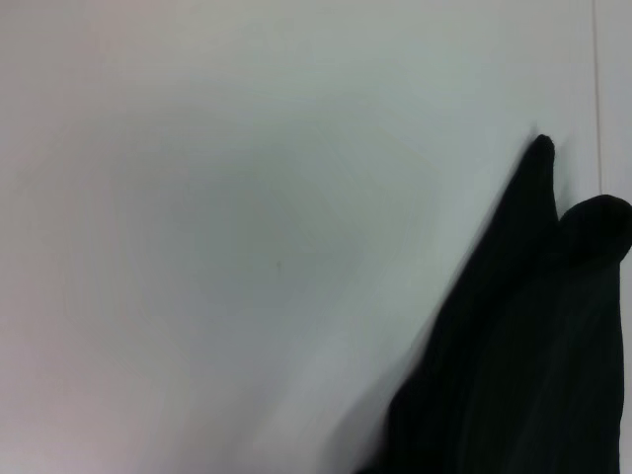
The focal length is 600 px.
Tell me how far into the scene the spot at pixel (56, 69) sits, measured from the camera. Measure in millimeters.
about 100 millimeters
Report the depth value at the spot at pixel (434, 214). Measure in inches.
about 8.3 inches
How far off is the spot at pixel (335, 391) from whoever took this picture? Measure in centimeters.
about 17.6 centimeters
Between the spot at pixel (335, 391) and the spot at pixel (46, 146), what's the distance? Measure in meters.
about 0.109 meters
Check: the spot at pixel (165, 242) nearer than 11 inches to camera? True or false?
true
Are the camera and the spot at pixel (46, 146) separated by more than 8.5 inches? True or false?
false
